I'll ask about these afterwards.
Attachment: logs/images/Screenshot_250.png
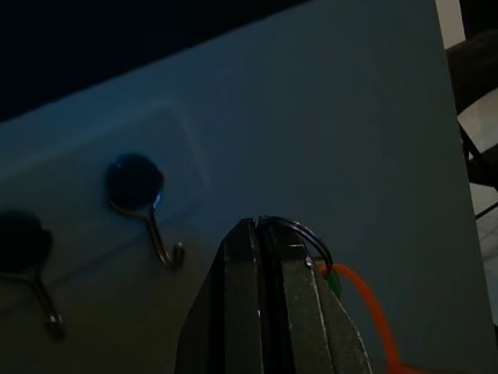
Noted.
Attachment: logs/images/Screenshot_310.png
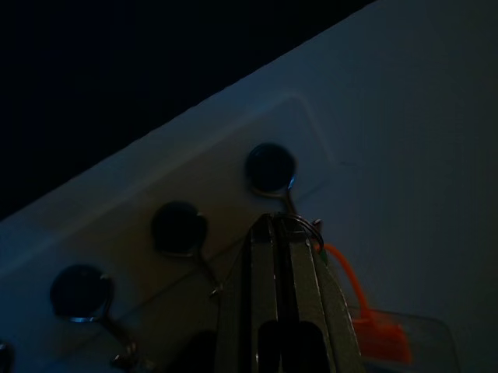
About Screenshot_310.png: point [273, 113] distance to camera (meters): 0.121
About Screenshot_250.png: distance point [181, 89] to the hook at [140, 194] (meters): 0.038
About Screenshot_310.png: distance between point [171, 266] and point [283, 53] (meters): 0.092
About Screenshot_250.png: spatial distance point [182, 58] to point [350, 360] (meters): 0.116
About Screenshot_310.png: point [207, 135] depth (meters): 0.117
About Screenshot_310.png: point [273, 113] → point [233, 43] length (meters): 0.030
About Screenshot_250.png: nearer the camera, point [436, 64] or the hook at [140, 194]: hook at [140, 194]
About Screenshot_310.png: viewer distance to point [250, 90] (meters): 0.120
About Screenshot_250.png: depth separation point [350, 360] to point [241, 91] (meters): 0.096
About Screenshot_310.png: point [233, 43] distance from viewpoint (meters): 0.120
